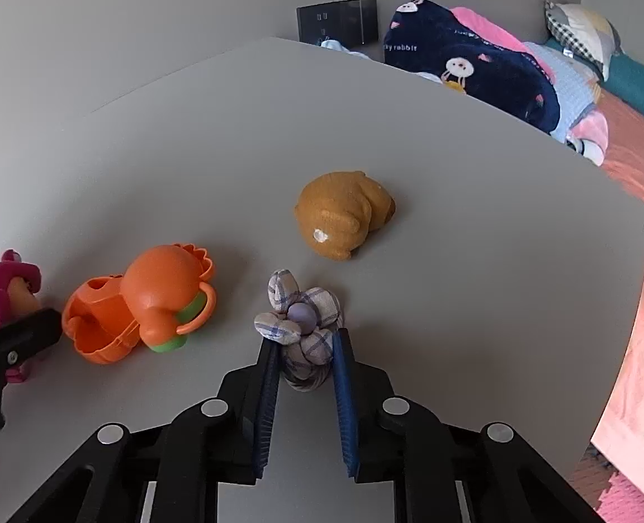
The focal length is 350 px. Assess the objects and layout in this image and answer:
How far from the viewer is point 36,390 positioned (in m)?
0.11

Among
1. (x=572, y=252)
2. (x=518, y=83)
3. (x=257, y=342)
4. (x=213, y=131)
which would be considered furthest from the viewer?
(x=518, y=83)

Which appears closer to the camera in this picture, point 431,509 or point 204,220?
point 431,509

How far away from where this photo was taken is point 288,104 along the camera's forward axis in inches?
10.14

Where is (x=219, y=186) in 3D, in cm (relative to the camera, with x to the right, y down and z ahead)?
(-6.0, -4.4, 19.5)

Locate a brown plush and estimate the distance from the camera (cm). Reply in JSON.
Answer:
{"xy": [341, 213], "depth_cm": 13.9}

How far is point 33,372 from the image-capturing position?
12.0 centimetres

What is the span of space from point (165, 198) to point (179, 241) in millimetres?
41

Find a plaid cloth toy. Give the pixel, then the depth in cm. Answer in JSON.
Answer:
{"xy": [302, 322], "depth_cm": 12.5}

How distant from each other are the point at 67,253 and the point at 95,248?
23 millimetres

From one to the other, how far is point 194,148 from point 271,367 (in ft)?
0.61

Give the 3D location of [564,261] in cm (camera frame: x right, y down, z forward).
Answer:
(13.0, 0.0, 15.0)

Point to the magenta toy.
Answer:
(7, 298)

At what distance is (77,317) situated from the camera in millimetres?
123

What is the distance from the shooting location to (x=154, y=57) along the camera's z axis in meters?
0.32

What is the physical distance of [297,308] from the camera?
0.13 meters

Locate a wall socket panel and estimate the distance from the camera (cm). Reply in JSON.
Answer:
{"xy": [337, 18], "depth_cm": 44.7}

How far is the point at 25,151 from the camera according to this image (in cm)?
26.8

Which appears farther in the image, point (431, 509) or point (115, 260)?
point (115, 260)

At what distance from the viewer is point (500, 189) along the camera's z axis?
18.4cm

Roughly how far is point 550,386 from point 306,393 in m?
0.10

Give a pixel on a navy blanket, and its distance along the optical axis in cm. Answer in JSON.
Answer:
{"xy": [473, 66], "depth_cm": 39.0}
